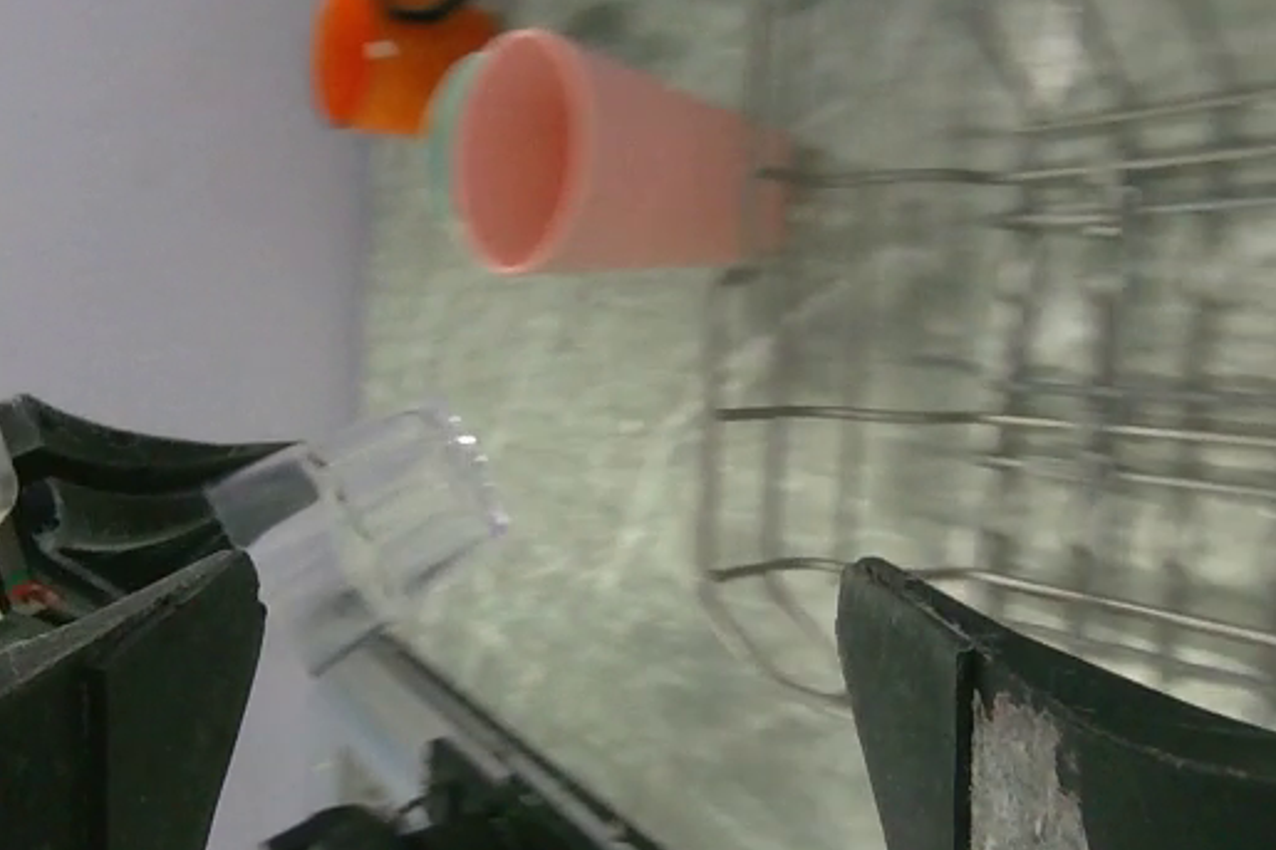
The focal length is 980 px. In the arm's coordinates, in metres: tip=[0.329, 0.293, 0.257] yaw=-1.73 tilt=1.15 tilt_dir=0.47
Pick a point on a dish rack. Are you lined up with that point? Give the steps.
Dish rack: at (1039, 365)
Where the gripper would land if it went straight down: (1205, 491)
Gap right in the picture ≈ -0.054 m
Gap up in the picture ≈ 0.040 m
Picture right, in the arm's axes = (cos(yaw), sin(yaw)) = (cos(-1.73), sin(-1.73)) = (-0.159, -0.987)
Picture up, in the arm's axes = (-sin(yaw), cos(yaw)) = (0.987, -0.159)
Move = gap right × picture right + gap up × picture up = -0.054 × (-0.159, -0.987) + 0.040 × (0.987, -0.159) = (0.048, 0.047) m
New position = tip + move = (0.329, 0.293) + (0.048, 0.047) = (0.377, 0.340) m
Length of the move = √(0.048² + 0.047²) = 0.067 m
Lined up (within 0.02 m)? 0.067 ≥ 0.02, so no
